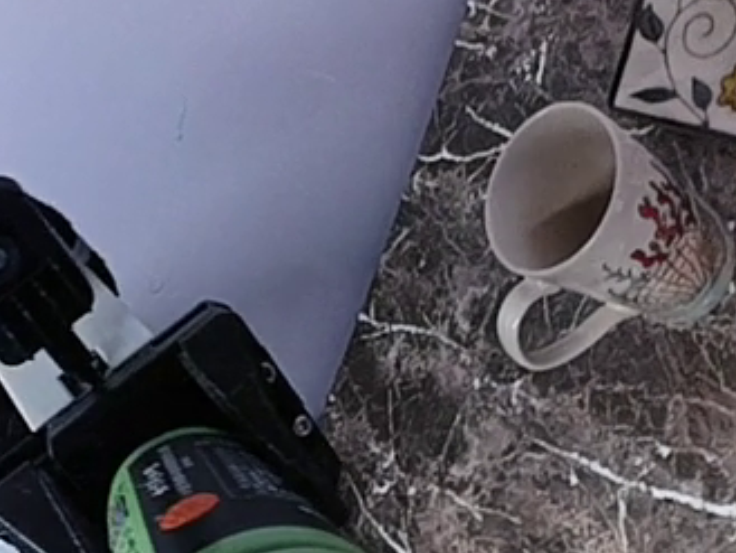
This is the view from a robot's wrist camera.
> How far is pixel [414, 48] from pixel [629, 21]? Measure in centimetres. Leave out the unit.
26.5
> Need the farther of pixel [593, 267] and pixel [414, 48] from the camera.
pixel [414, 48]
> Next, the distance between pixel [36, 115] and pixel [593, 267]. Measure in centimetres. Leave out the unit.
47.1
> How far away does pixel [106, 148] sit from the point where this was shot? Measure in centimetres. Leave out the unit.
63.3
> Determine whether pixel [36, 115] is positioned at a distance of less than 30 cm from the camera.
no
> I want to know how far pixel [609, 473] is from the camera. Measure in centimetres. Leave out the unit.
46.3
